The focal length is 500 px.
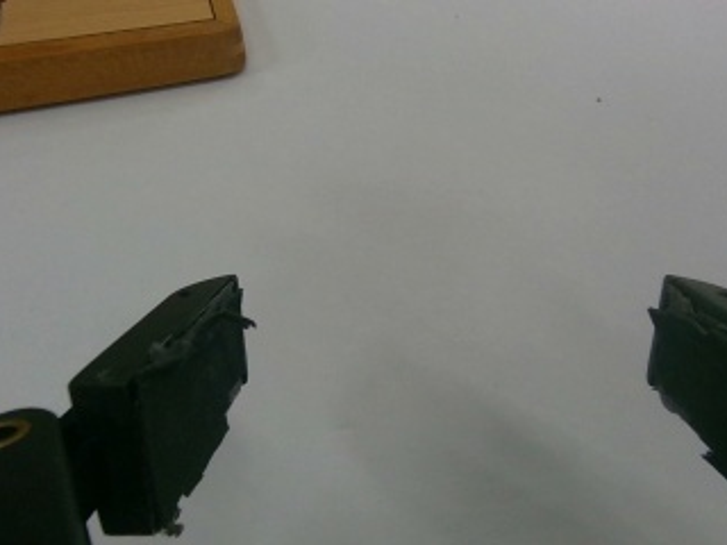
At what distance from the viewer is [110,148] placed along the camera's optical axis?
0.613 feet

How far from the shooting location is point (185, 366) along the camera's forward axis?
0.07 metres

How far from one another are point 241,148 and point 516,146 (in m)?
0.10

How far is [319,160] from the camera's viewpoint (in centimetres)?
18.4

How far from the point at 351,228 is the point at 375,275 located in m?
0.02

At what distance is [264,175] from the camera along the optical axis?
179mm

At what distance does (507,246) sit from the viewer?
0.533 ft

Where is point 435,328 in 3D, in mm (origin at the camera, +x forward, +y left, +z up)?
(146, -22, -17)

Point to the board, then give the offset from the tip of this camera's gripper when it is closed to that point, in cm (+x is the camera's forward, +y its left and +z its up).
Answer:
(82, 53), offset (7.4, 11.8, 8.5)

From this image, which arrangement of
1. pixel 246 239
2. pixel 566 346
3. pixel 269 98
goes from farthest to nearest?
pixel 269 98 > pixel 246 239 > pixel 566 346

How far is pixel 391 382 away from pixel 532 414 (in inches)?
1.56

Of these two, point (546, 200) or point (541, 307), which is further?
point (546, 200)

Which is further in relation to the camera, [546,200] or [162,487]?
[546,200]

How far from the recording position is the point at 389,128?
0.635ft

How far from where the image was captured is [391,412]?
0.13m

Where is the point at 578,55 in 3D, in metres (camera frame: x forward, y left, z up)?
(0.223, -0.101, 0.102)

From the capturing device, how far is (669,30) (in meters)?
0.24

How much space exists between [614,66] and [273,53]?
0.510 feet
